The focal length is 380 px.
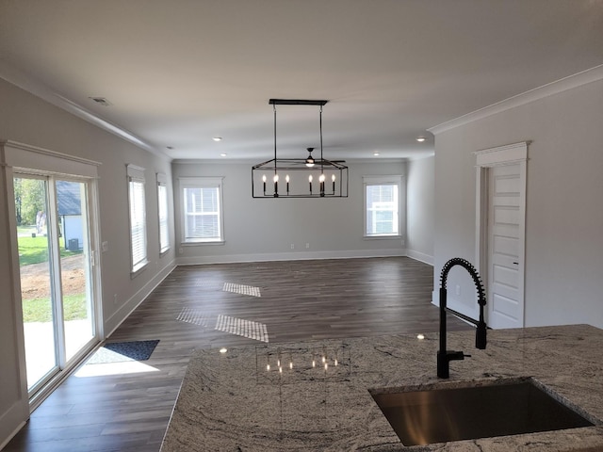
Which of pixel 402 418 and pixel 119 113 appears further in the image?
pixel 119 113

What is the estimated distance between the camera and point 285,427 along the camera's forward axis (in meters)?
1.15

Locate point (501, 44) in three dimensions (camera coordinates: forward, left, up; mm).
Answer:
(2461, -1282, 1161)

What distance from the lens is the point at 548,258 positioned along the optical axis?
3.63 m

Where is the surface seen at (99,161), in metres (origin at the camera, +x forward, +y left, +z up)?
(4.55, 2.40, 0.76)

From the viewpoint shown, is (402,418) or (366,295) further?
(366,295)

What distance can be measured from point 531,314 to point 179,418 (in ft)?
12.5

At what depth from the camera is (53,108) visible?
3.46 meters

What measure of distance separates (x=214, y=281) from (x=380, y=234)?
4792 millimetres

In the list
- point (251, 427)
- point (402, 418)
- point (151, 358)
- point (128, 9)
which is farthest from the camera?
point (151, 358)

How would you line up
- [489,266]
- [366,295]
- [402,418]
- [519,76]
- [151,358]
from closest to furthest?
[402,418] < [519,76] < [151,358] < [489,266] < [366,295]

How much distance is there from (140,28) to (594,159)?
11.4ft

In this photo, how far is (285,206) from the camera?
9.91 m

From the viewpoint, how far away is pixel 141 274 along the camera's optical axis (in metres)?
6.33

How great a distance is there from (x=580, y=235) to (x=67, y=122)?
4808mm

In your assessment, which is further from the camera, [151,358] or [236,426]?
[151,358]

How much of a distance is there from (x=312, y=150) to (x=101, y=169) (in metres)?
3.74

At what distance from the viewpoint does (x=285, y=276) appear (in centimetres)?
797

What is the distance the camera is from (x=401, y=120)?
4.89 meters

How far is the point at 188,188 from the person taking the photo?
955 centimetres

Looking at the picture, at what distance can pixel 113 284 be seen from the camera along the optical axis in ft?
16.2

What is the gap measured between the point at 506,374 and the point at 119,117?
4.53m

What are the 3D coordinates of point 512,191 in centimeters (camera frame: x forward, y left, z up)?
(427, -234, 38)
